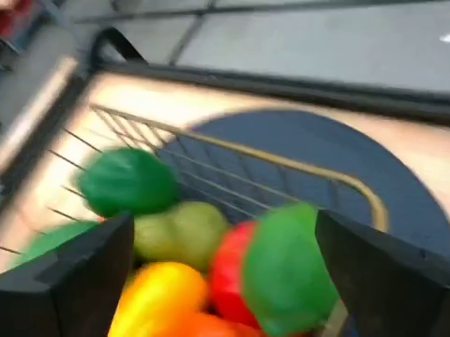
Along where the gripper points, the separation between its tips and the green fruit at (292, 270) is two centimetres.
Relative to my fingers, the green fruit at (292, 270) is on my right.
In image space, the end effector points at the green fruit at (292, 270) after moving down.
